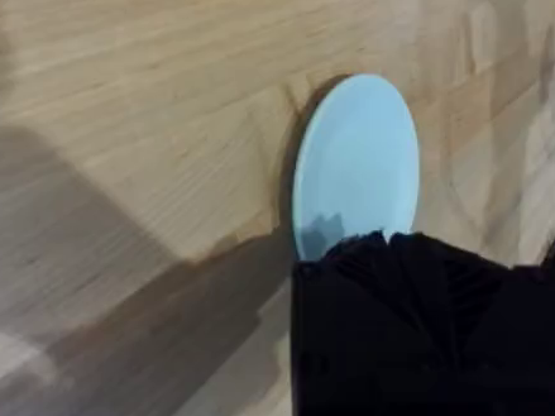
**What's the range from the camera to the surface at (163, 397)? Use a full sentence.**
Looking through the camera, the surface at (163, 397) is about 16.3 centimeters away.

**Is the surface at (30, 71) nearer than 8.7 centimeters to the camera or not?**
No

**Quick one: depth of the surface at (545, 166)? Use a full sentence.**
The range from the camera to the surface at (545, 166) is 54.3 centimeters.

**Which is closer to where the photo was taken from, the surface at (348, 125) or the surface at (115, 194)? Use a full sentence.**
Comparing the surface at (348, 125) with the surface at (115, 194), the nearer to the camera is the surface at (115, 194).

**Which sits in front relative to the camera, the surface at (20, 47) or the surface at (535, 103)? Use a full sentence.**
Of the surface at (20, 47) and the surface at (535, 103), the lower depth value goes to the surface at (20, 47).

